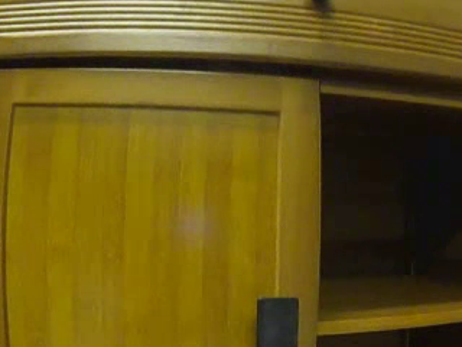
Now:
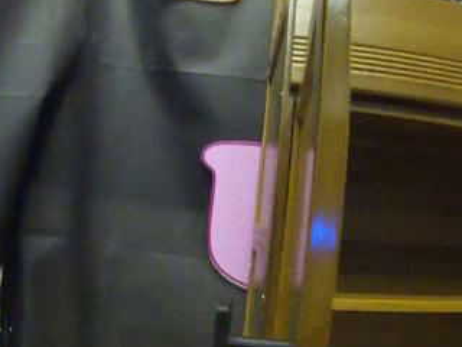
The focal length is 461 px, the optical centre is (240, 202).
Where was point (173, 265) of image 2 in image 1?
out of view
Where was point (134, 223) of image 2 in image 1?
out of view
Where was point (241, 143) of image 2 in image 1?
hidden
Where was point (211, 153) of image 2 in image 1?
hidden
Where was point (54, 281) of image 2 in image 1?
out of view
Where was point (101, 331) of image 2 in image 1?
out of view
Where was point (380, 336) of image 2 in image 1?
out of view
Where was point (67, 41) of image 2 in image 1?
out of view
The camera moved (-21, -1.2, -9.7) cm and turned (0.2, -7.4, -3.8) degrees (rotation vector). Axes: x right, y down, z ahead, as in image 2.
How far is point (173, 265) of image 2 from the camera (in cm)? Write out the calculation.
Same point in image 1: out of view, so can't triangulate
Depth ~ 82.5 cm
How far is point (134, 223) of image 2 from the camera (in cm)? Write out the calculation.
Same point in image 1: out of view, so can't triangulate
Depth ~ 81.8 cm
